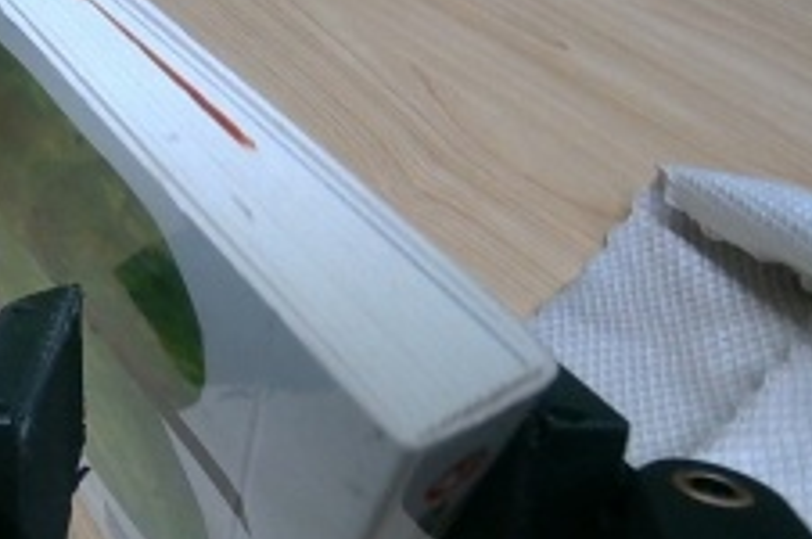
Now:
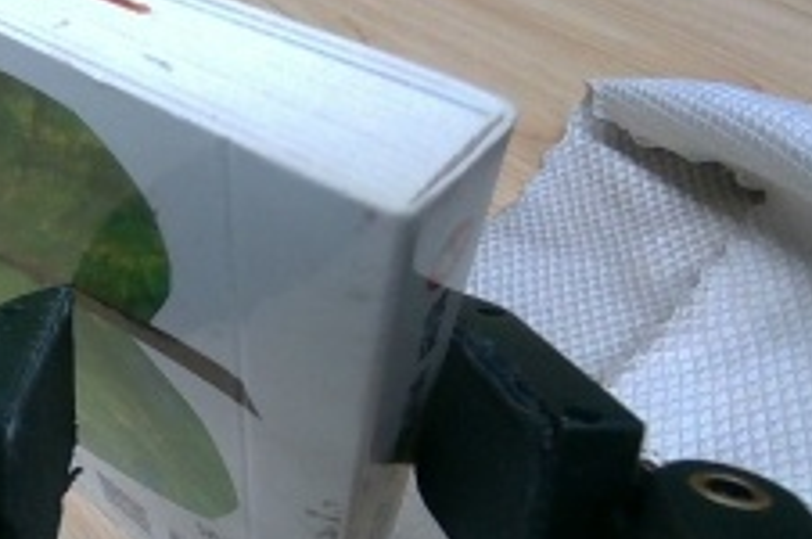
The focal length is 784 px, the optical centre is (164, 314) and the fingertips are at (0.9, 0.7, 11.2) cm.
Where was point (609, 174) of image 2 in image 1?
[672, 260]
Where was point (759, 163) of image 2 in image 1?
out of view
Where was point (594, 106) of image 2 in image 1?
[665, 192]
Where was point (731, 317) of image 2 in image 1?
[792, 423]
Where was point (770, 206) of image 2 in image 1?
out of view
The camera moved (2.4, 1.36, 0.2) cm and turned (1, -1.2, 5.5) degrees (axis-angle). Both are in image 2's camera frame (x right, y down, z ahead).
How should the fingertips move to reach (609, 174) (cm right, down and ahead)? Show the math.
Match in image 1: (672, 260)
Lens distortion: small
Without the rotation = (672, 260) rotated by (-1, 1.2, -5.5) degrees = (688, 223)
Shift in x = 688 − 609 = 79 px
Pixels from centre = 688 − 164 = 524 px
Depth = (focal length × move right − pixels from centre × move ahead) / shift = (784 × 2.4 − 524 × 0.2) / 79 = (1881.6 − 104.8) / 79 = 1776.8 / 79 = 22.5 cm
Right of the camera ≈ 12.9 cm
Down from the camera ≈ -4.1 cm
Offset = (right, down, depth) − fingertips = (12.9, -4.1, 22.5) − (0.9, 0.7, 11.2) = (12.0, -4.8, 11.3) cm
Between the fingers? no
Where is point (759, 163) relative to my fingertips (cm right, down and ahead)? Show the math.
Match in image 1: out of view, so can't triangulate
Estimated depth ≈ 18.1 cm
Right of the camera ≈ 13.9 cm
Down from the camera ≈ -3.5 cm
Offset = (right, down, depth) − fingertips = (13.9, -3.5, 18.1) − (0.9, 0.7, 11.2) = (13.0, -4.2, 6.9) cm
Between the fingers? no
